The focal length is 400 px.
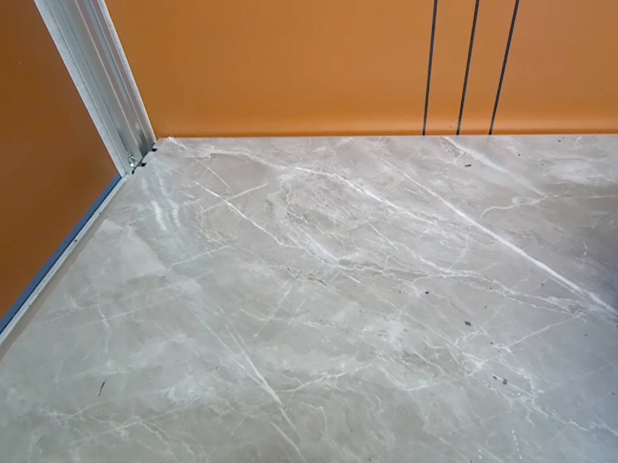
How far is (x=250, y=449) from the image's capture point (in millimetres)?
199

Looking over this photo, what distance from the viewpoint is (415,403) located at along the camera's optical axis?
0.673ft

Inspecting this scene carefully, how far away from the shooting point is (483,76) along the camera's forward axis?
16.12 inches

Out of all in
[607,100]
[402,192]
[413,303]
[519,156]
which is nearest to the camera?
[413,303]

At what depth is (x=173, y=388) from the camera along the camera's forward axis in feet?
0.756

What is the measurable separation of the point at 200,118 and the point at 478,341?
38.6 cm

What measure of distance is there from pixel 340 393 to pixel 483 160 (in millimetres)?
257

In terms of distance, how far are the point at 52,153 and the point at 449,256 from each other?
0.366m

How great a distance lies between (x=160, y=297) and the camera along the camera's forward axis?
0.285 metres

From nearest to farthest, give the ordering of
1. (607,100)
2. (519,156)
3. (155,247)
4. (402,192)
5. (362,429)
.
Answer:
(362,429) < (155,247) < (402,192) < (519,156) < (607,100)

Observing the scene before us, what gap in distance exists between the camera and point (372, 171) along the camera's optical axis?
375 millimetres

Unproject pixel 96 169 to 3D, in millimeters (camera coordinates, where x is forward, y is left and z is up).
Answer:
(455, 222, 58)

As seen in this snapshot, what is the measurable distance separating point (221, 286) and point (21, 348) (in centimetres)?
12.6

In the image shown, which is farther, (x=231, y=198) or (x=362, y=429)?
(x=231, y=198)

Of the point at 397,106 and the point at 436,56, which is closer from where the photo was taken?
the point at 436,56

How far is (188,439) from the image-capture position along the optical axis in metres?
0.207

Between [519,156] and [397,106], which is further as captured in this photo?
[397,106]

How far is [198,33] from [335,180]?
7.94 inches

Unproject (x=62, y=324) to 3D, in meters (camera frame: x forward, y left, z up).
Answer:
(0.276, 0.160, -0.059)

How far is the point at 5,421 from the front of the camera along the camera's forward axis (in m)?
0.228

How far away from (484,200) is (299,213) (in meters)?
0.155

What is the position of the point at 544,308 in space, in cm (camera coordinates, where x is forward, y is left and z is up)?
(23.9, -15.0, -4.6)

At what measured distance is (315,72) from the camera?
43.5cm
